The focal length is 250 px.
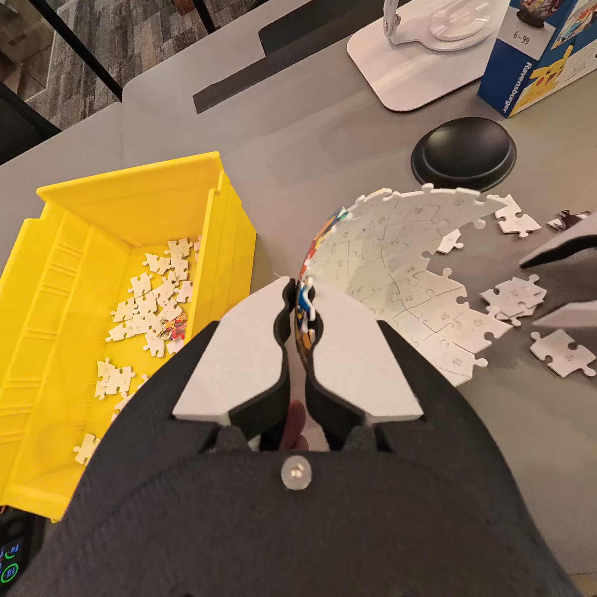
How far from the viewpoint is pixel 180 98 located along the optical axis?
412 millimetres

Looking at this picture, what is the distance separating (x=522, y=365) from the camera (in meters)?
0.19

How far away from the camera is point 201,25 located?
1.76 m

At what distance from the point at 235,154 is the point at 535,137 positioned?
33.0 cm

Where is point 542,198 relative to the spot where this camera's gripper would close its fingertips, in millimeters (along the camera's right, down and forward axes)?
(216, -78, 79)

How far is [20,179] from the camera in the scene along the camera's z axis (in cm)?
48.6

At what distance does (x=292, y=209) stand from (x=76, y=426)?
0.34 meters

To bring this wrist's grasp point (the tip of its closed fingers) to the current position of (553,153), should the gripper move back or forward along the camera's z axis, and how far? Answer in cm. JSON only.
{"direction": "forward", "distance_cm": 8.7}

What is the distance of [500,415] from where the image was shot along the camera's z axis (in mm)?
187

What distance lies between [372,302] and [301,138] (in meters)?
0.24

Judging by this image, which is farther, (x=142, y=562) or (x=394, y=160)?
(x=394, y=160)

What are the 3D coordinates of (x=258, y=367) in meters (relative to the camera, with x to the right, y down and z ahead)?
(-0.012, 0.021, 0.076)

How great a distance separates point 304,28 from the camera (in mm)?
377

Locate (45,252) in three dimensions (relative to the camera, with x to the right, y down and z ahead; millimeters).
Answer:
(-259, -47, 256)

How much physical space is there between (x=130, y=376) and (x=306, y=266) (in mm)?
266

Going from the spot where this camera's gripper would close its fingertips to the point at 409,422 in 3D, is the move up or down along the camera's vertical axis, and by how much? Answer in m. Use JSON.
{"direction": "down", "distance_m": 0.041}

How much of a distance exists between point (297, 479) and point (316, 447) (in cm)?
18.6

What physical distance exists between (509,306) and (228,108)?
17.07 inches

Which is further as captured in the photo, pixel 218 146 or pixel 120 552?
pixel 218 146

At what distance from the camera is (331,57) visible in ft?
1.13

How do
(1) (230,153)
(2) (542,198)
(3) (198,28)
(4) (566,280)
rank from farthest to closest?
(3) (198,28)
(1) (230,153)
(2) (542,198)
(4) (566,280)

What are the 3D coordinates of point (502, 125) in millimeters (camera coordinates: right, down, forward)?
(204, -173, 251)

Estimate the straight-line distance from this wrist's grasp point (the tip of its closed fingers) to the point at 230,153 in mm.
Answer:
291

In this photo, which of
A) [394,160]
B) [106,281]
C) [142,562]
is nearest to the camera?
[142,562]

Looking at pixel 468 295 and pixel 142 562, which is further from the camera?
pixel 468 295

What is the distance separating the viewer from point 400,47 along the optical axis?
1.018ft

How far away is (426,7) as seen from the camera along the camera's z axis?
315mm
